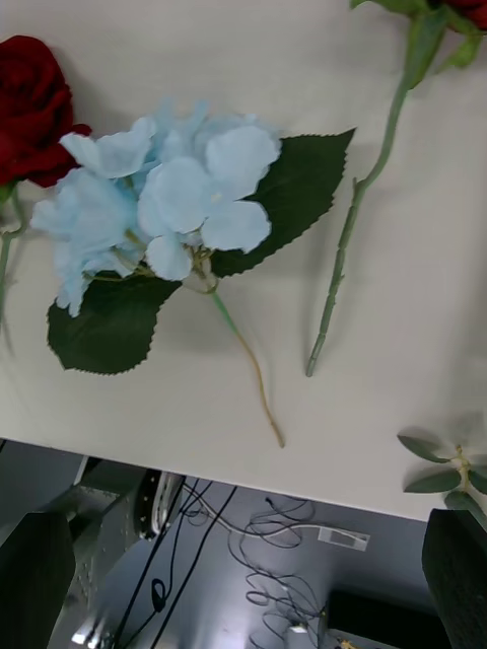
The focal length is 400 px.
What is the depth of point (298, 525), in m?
1.785
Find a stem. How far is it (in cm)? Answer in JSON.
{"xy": [215, 296], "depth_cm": 31.6}
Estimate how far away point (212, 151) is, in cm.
19.4
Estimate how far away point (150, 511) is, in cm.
74.1
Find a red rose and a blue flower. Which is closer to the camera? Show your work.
Red rose: pixel (36, 104), depth ≈ 22.3 cm
Blue flower: pixel (119, 154), depth ≈ 19.3 cm
Depths: 19.3 < 22.3
Closer: blue flower
